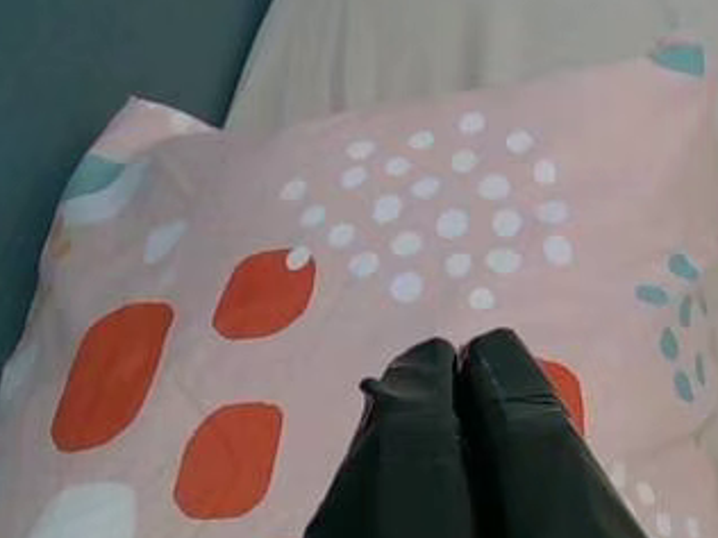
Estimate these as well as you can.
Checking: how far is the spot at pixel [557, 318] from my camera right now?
13.7 inches.

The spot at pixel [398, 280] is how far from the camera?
14.4 inches.

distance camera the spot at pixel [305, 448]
12.6 inches.

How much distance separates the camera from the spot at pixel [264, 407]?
13.2 inches.

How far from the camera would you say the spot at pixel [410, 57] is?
29.8 inches.

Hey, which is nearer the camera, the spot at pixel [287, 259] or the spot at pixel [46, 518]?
The spot at pixel [46, 518].

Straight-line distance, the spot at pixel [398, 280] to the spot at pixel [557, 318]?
2.5 inches.

